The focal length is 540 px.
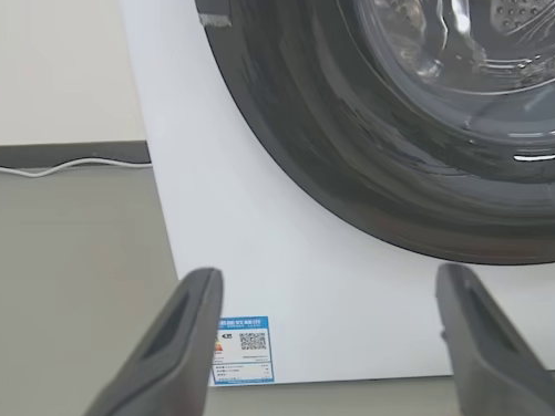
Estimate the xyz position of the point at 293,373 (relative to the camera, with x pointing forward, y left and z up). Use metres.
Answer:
(0.543, -0.016, -0.170)

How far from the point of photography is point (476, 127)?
1.290 ft

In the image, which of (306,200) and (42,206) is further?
(42,206)

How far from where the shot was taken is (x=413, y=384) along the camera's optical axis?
22.86 inches

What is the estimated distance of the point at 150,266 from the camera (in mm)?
732

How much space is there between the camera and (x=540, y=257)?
0.417m

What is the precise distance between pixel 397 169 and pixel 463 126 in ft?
0.193

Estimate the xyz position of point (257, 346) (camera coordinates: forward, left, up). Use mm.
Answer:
(523, 19, -136)

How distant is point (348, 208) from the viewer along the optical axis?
1.341 feet

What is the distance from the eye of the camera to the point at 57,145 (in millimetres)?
862

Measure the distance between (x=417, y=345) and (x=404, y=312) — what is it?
0.162 feet

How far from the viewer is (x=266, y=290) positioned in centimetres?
48.4

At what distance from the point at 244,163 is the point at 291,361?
22.6cm

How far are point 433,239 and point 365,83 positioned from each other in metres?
0.139

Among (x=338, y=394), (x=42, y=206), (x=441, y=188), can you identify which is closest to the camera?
(x=441, y=188)

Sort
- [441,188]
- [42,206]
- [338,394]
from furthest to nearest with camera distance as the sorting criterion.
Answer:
[42,206], [338,394], [441,188]

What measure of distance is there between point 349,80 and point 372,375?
1.052ft

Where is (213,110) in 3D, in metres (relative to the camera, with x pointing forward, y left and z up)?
(0.391, 0.044, 0.069)

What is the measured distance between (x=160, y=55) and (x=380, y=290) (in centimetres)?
26.6

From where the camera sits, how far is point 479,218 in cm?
40.9

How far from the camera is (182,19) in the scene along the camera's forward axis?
355 mm

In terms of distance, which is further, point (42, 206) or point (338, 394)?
point (42, 206)
